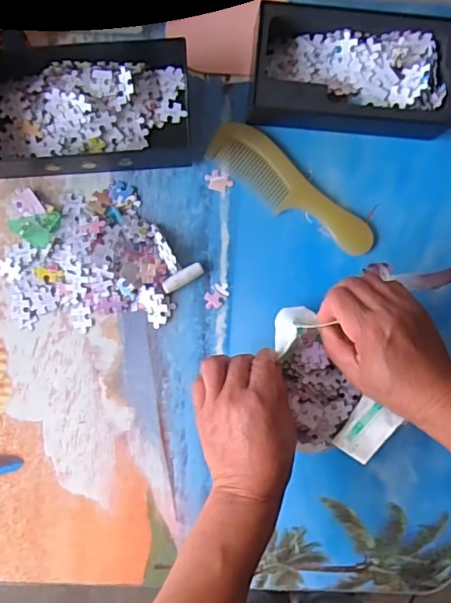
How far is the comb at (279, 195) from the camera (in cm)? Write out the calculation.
Opposite edges: (216, 131), (368, 251)
True span: about 19.0 cm
Span in pixels = sqrt((368 - 216)^2 + (251 - 131)^2) = 194 px
Focal length: about 520 px
Depth = focal length * true span / span in pixels = 520 * 19.0 / 194 = 50.9 cm
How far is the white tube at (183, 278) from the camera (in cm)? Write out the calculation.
Opposite edges: (163, 289), (203, 266)
True span: about 4.5 cm
Span in pixels = sqrt((203 - 163)^2 + (289 - 266)^2) = 46 px
Depth = focal length * true span / span in pixels = 520 * 4.5 / 46 = 50.9 cm
